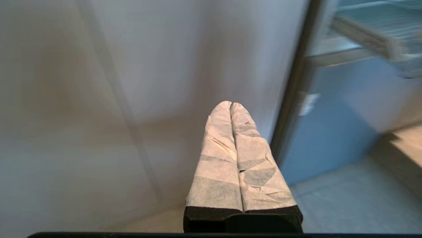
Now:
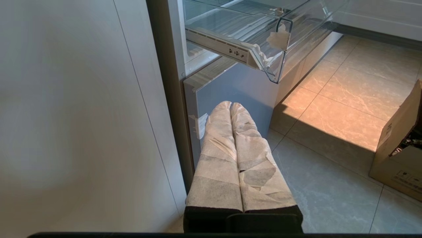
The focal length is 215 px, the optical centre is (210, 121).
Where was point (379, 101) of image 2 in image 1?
out of view
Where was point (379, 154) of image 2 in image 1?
out of view
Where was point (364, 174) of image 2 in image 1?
[407, 188]
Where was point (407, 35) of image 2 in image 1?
out of view
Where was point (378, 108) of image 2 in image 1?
out of view
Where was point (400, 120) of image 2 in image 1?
out of view
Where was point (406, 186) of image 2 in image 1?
out of view
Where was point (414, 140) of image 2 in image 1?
out of view
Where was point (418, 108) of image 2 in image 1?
out of view
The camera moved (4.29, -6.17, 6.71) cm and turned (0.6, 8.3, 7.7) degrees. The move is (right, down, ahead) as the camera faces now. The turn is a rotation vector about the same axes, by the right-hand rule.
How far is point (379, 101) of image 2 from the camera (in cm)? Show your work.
Match in image 1: out of view, so can't triangulate
Depth by eye ~ 157.6 cm
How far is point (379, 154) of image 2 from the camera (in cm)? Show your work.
Match in image 1: out of view, so can't triangulate
Depth by eye ~ 118.9 cm
